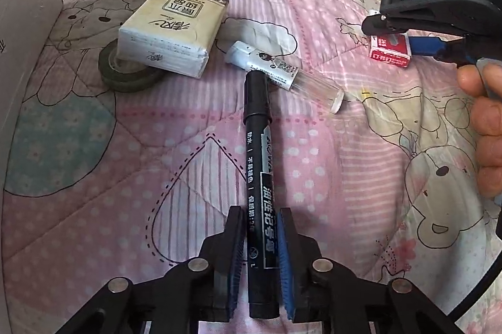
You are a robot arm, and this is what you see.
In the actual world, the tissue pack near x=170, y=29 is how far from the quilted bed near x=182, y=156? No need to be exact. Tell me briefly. Approximately 7 cm.
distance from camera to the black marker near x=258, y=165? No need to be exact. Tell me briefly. Looks like 13 cm.
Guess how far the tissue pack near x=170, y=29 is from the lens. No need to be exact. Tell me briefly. I'd say 13 cm.
